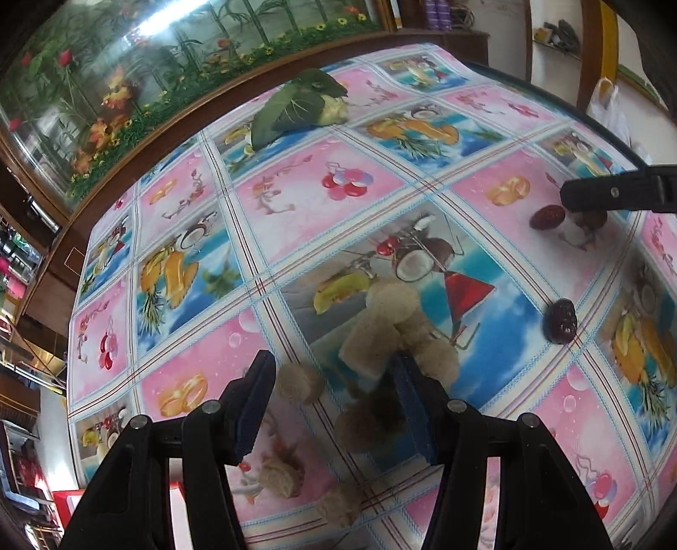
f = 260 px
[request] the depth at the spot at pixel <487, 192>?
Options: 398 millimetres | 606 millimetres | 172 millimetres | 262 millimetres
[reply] 172 millimetres
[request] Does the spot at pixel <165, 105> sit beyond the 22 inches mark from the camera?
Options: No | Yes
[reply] Yes
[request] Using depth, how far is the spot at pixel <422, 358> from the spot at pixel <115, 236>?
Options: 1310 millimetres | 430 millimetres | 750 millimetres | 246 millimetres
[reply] 430 millimetres
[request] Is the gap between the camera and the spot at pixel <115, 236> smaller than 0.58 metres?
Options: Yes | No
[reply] Yes
